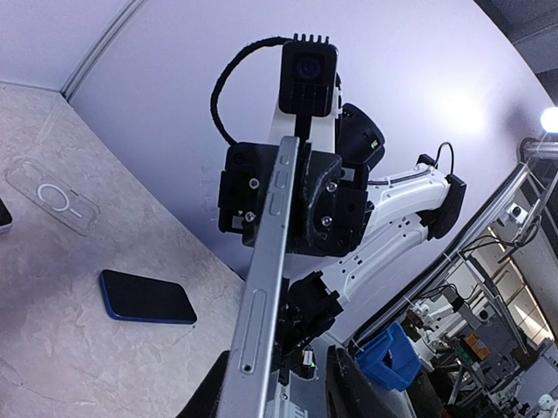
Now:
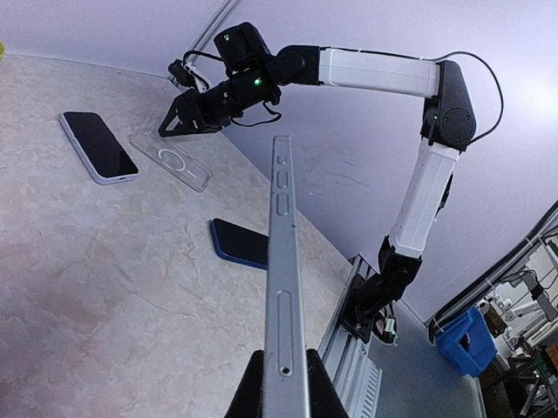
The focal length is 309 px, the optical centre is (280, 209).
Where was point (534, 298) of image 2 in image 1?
[455, 310]
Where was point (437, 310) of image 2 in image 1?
[355, 330]
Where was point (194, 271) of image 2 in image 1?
[85, 342]
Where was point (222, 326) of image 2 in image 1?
[125, 406]
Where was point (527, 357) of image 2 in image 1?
[447, 348]
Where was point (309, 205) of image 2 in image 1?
[210, 232]
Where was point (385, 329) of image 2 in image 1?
[304, 362]
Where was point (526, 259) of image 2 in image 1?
[445, 273]
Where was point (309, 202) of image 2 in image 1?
[211, 228]
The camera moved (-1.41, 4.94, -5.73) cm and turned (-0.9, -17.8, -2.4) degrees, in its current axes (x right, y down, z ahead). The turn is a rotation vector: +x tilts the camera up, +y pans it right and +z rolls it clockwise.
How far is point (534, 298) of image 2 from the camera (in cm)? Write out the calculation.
Same point in image 1: (455, 310)
Lens distortion: too large to triangulate
Depth by eye ≈ 58.7 cm
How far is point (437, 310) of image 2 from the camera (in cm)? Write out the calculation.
Same point in image 1: (355, 330)
Lens distortion: too large to triangulate
Depth by eye ≈ 71.8 cm
